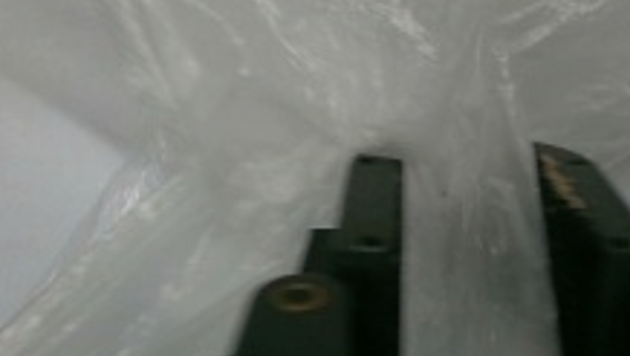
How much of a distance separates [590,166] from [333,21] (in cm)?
5.5

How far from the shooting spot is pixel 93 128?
0.375 ft

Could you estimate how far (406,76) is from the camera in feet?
0.338

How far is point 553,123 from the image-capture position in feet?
0.309

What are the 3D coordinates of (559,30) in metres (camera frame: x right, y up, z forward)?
(0.040, 0.024, 0.099)

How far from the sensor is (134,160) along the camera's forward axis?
107 millimetres

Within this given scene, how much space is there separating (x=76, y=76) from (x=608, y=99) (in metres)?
0.095

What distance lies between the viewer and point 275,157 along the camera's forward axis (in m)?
0.103

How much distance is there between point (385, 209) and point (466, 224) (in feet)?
0.048

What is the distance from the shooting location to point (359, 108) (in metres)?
0.103

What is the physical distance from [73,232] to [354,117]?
0.047 m

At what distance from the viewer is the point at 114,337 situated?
0.315 ft

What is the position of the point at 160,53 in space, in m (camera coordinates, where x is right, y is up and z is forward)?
(-0.027, 0.022, 0.117)

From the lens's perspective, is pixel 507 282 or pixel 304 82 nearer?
pixel 507 282

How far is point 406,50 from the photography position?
0.106m

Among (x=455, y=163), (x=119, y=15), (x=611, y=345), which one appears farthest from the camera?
(x=119, y=15)

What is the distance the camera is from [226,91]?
0.110 m

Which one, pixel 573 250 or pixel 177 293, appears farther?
pixel 177 293

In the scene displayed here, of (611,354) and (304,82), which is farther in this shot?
(304,82)

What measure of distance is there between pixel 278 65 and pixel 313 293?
0.054 metres

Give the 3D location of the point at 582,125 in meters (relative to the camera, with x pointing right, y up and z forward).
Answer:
(0.042, 0.008, 0.094)

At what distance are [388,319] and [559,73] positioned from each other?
0.051 meters

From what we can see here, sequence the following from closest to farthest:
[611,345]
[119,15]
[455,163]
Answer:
1. [611,345]
2. [455,163]
3. [119,15]
